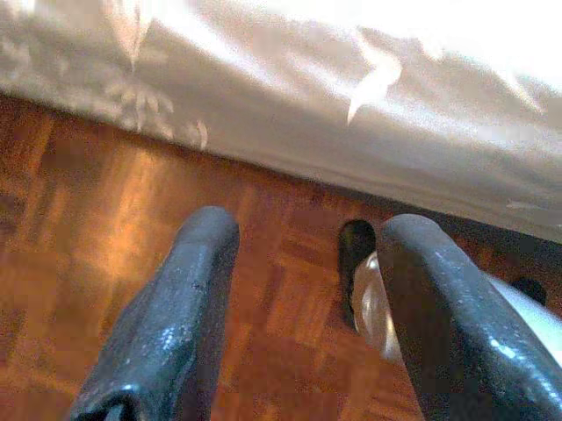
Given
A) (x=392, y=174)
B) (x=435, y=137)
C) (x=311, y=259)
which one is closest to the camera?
(x=435, y=137)

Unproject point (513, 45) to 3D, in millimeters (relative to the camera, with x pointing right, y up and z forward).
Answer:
(152, 108, 227)

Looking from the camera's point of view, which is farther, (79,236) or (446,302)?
(79,236)

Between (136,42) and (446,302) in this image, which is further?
(136,42)

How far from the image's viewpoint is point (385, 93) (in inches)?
9.98

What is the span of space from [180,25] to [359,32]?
13.2cm

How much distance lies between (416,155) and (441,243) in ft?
0.764

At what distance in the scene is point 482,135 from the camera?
0.834ft

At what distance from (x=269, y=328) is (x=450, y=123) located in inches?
21.13

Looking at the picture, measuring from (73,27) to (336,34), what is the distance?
0.215 meters

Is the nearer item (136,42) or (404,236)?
(404,236)

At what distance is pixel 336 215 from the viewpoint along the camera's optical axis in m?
0.666

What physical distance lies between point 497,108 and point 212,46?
8.30 inches

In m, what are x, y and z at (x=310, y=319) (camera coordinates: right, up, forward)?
(0.057, -0.212, 0.678)

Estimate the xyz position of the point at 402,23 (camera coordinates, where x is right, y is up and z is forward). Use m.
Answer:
(0.082, 0.126, 0.234)

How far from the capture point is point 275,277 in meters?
0.676

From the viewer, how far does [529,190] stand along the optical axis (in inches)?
11.45

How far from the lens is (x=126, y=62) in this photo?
0.312m

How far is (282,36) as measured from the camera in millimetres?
250

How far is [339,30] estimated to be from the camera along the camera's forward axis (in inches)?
9.52

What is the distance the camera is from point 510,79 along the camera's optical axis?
23.3 cm

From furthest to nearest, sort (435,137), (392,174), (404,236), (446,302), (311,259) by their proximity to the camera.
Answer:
(311,259)
(392,174)
(435,137)
(404,236)
(446,302)

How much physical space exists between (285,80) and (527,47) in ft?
0.533
